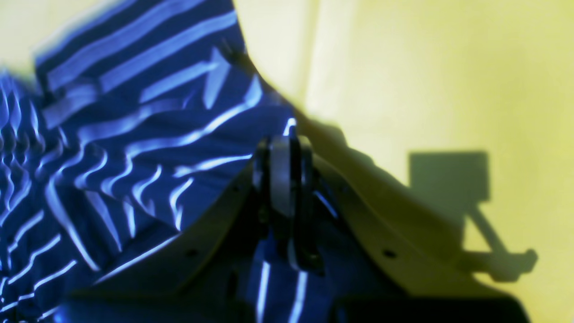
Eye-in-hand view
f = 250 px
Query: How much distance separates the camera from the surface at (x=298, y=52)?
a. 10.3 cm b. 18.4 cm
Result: b
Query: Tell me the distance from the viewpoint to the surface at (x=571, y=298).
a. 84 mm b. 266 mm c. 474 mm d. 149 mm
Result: d
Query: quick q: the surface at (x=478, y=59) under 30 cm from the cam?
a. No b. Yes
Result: b
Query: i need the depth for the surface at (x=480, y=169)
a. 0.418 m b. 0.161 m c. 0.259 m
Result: b
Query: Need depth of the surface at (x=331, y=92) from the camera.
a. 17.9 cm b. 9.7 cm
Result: a
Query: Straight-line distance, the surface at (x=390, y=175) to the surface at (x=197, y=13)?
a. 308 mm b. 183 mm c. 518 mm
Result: b
